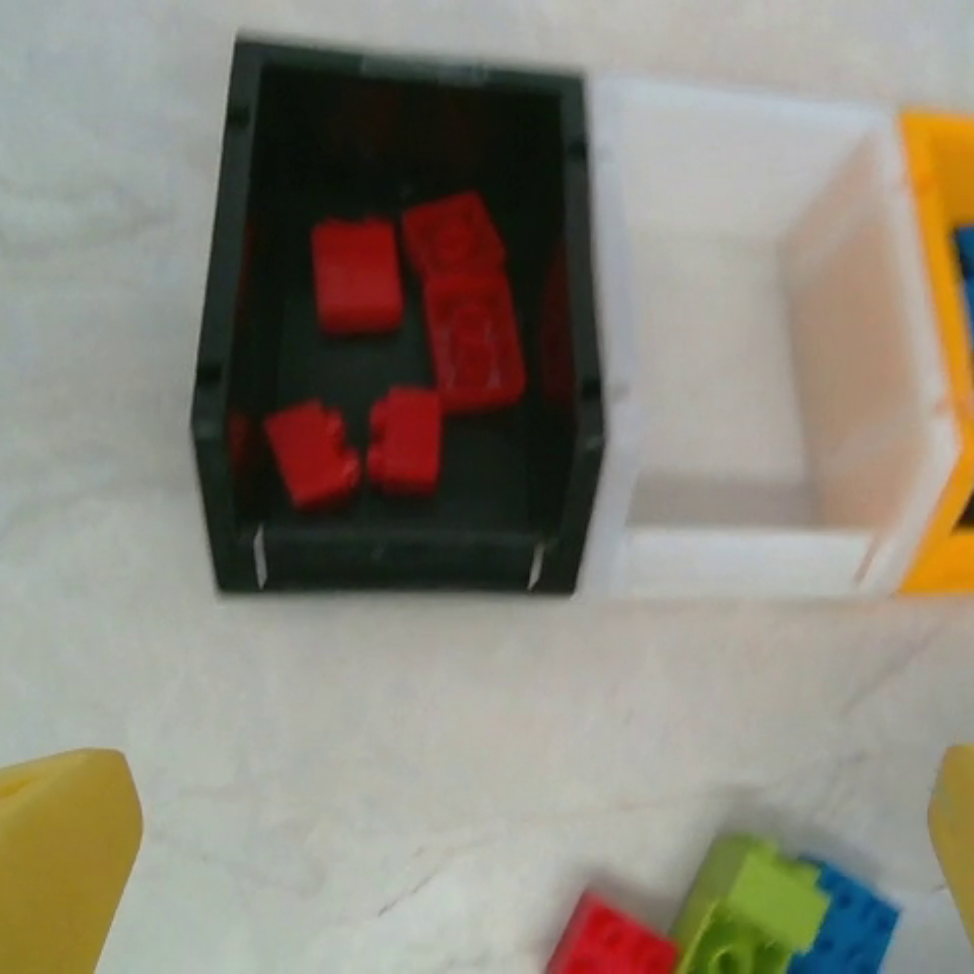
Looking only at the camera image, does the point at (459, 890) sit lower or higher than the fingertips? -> lower
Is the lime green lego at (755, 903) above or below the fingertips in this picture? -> below
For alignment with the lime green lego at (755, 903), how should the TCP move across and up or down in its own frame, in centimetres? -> 7.4 cm right; 16.2 cm down
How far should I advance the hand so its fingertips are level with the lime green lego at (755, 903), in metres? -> about 0.104 m
